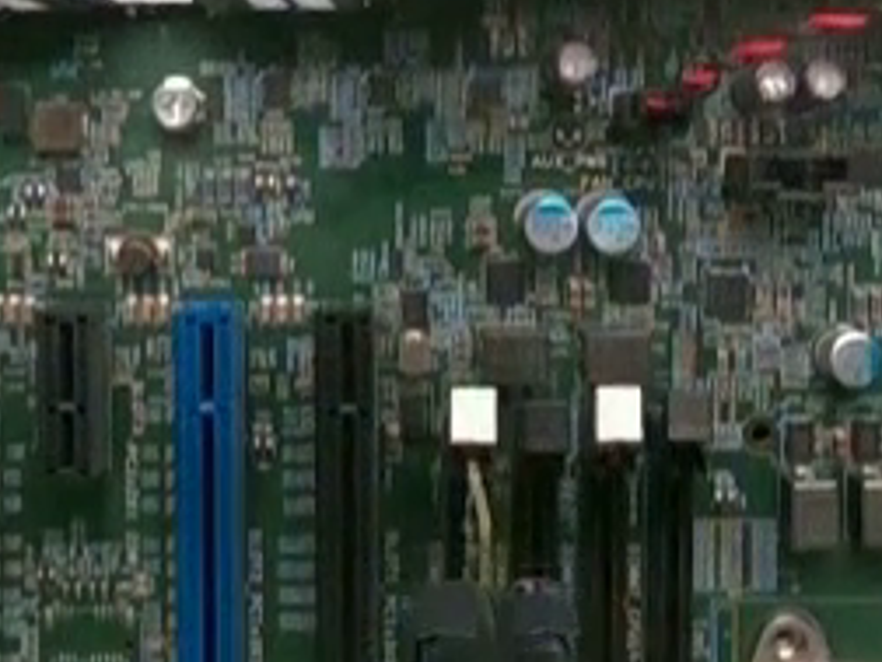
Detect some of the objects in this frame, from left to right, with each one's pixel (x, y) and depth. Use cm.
cylindrical capacitor: [547, 222]; 20.1 cm
cylindrical capacitor: [610, 222]; 20.1 cm
cylindrical capacitor: [848, 359]; 20.1 cm

